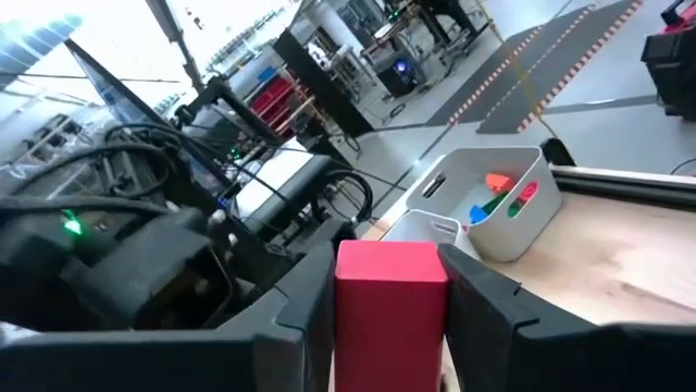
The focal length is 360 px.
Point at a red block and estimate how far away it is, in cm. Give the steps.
Pixel: (389, 272)
Edge pixels: (336, 316), (445, 316)
Apparent size = 445 - 336 = 109 px
True size ~ 2.7 cm
Depth = focal length * true size / apparent size = 360 * 2.7 / 109 = 8.9 cm
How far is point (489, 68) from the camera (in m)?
3.628
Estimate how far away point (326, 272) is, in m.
0.084
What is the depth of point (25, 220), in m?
0.162
